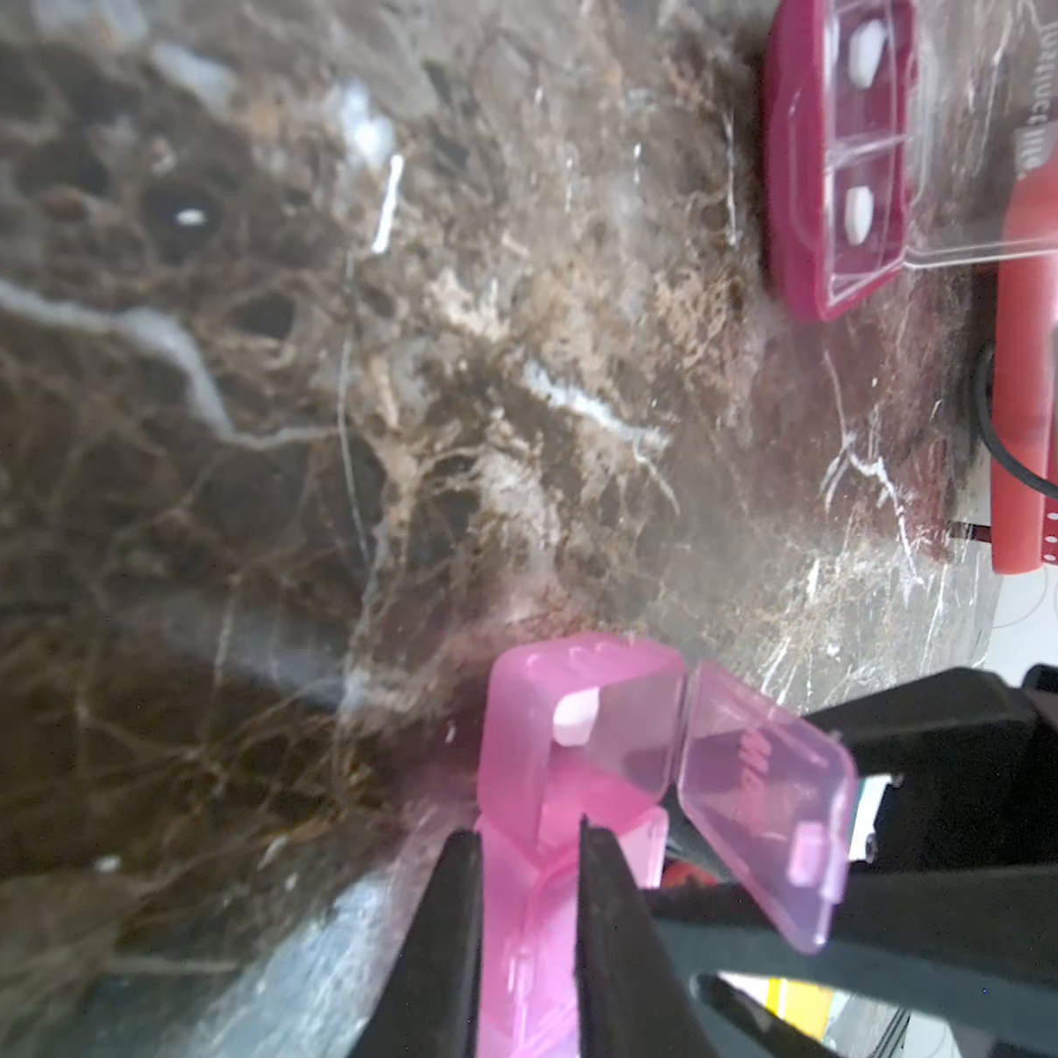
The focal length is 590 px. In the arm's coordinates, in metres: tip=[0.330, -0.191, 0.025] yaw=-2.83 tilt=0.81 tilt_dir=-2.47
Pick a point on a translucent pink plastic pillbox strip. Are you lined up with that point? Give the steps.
Translucent pink plastic pillbox strip: at (538, 732)
Going straight down, the gripper lands at: (525, 865)
Offset right in the image ≈ 0.002 m
Offset up in the image ≈ 0.020 m
Image right, in the arm's axes = (cos(yaw), sin(yaw)) = (cos(-2.83), sin(-2.83)) = (-0.952, -0.307)
Image up, in the arm's axes = (-sin(yaw), cos(yaw)) = (0.307, -0.952)
Move = offset right × image right + offset up × image up = 0.002 × (-0.952, -0.307) + 0.020 × (0.307, -0.952) = (0.004, -0.020) m
New position = tip + move = (0.330, -0.191) + (0.004, -0.020) = (0.334, -0.211) m
Distance to move = √(0.004² + (-0.020)²) = 0.02040 m
Lined up (within 0.02 m)? 0.02040 ≥ 0.02, so no
